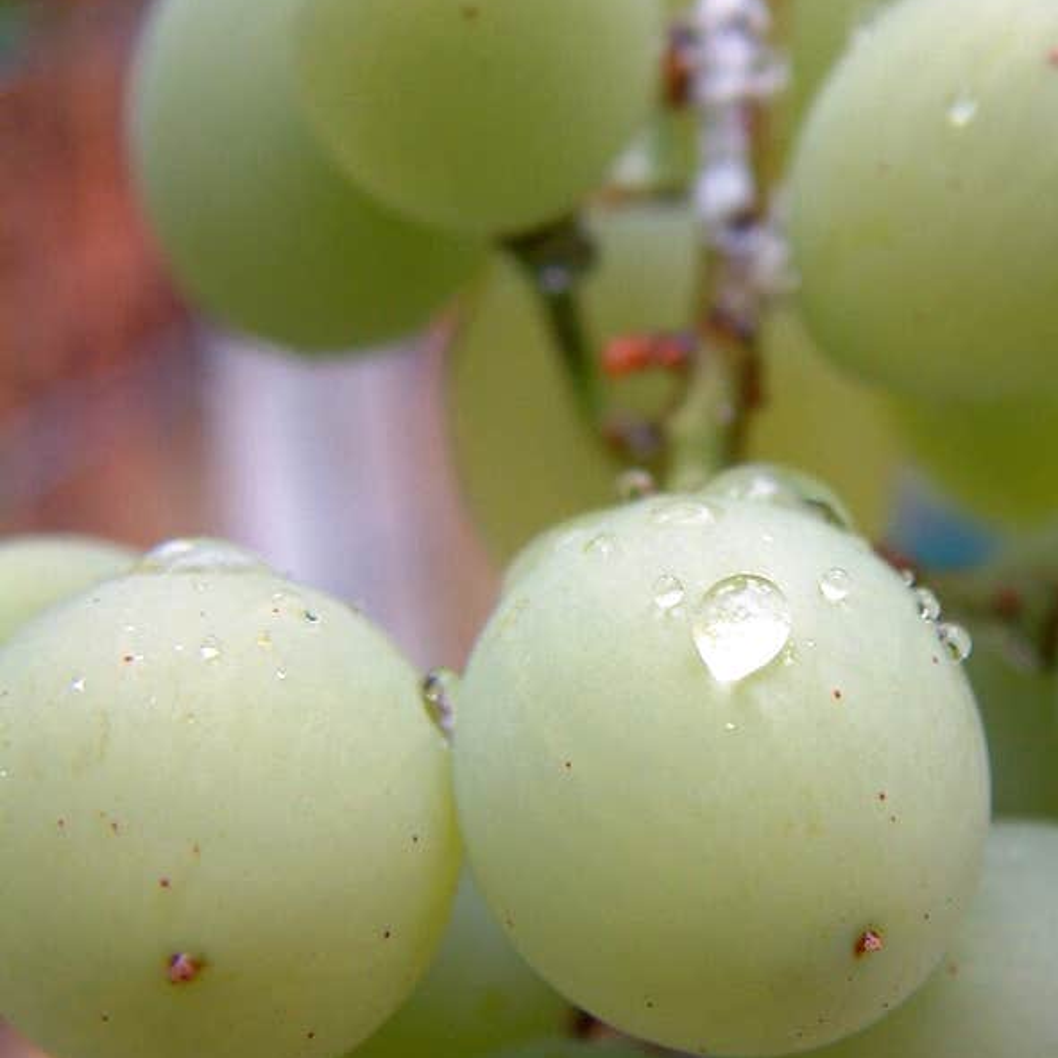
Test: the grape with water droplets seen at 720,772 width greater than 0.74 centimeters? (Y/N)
Y.
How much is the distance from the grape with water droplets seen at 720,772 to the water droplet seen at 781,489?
I'd say 1.6 centimeters.
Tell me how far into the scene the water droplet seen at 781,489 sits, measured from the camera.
11.0 centimeters, roughly.
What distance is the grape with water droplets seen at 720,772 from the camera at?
That's 9.7 centimeters.
